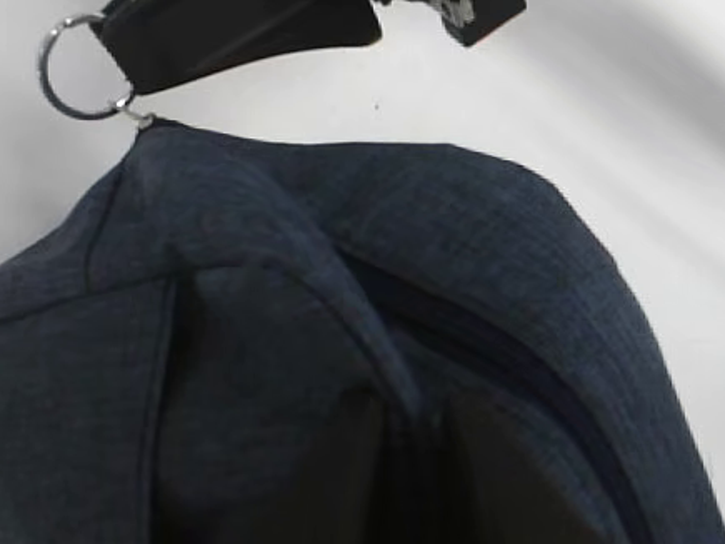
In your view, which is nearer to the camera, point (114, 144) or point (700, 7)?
point (114, 144)

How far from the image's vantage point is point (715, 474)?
1.364 feet

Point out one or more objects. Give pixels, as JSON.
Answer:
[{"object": "lunch bag", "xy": [262, 276]}]

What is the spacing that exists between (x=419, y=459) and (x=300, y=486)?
0.074 ft

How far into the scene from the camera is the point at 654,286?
442mm

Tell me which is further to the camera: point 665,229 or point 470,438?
point 665,229

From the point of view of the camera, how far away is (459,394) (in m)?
0.116

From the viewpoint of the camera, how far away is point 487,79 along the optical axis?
1.509 ft

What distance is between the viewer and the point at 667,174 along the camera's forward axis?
466mm

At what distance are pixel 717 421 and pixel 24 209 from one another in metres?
0.356

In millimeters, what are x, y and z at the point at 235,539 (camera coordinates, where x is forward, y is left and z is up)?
(79, 12, -25)

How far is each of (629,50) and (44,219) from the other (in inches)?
13.53

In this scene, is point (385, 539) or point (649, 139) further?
point (649, 139)

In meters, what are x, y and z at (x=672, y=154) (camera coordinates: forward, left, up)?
(0.471, -0.182, 0.069)

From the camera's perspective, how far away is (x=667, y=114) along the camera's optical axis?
480mm

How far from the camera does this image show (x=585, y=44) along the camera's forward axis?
0.483 metres

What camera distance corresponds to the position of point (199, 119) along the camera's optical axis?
0.414 metres

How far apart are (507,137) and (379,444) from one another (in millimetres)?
370
